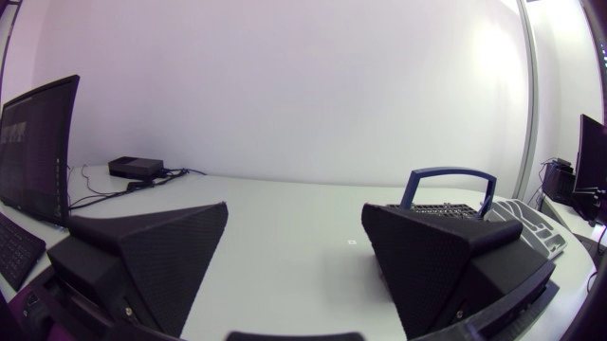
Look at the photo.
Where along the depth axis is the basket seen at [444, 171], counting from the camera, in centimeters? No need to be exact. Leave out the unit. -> 28
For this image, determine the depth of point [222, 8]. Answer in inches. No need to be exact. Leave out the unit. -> 26
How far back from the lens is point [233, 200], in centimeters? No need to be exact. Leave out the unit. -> 62
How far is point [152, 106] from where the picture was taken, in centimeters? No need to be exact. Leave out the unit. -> 75
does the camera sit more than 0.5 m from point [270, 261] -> No
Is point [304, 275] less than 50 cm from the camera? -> Yes
